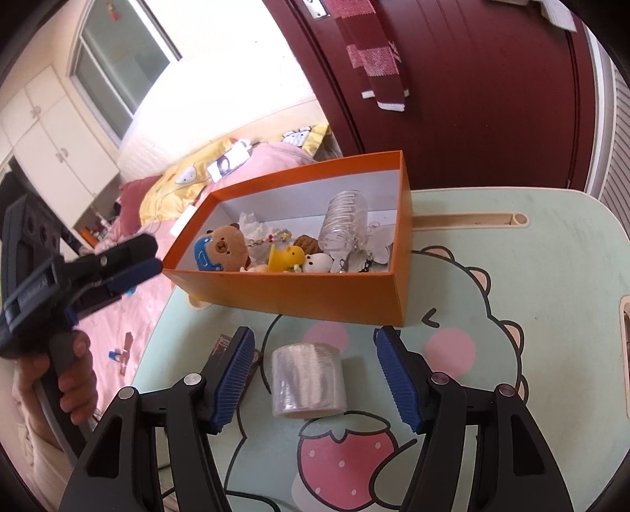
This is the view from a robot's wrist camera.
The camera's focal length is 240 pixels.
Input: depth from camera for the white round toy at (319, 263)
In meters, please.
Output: Approx. 0.194 m
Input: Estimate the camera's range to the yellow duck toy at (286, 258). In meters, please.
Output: Approx. 0.190 m
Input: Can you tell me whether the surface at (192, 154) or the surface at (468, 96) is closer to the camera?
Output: The surface at (468, 96)
